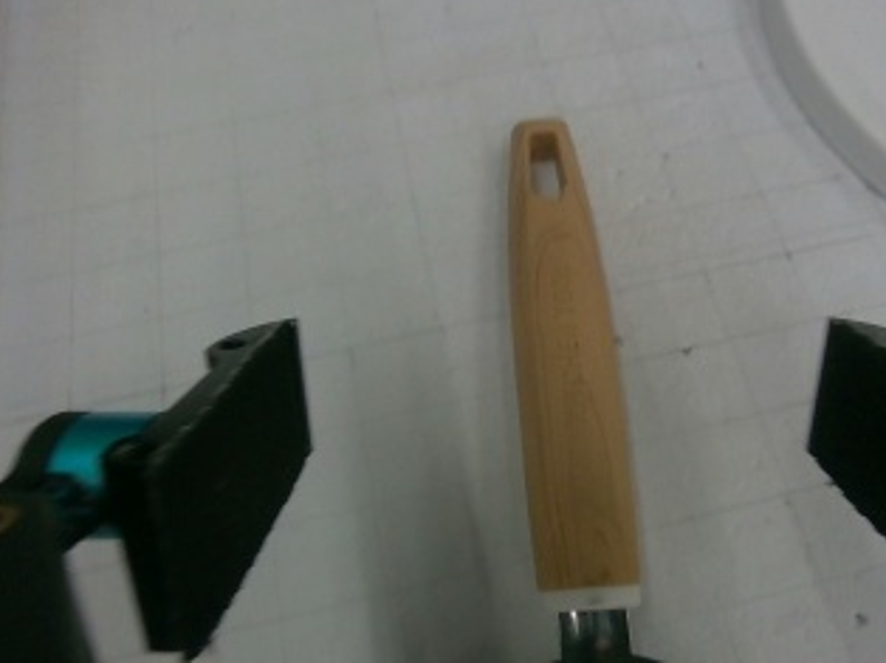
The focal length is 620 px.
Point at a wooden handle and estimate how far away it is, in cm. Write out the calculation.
Position in the image: (565, 356)
Endpoints: (519, 360), (617, 350)
Span in pixels = √((617 - 519)² + (360 - 350)²) = 99 px
True span ≈ 2.2 cm
Distance from the camera = focal length × true span / span in pixels = 620 × 2.2 / 99 = 13.8 cm
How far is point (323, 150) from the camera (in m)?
0.18
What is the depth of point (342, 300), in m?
0.16
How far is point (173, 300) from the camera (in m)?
0.16
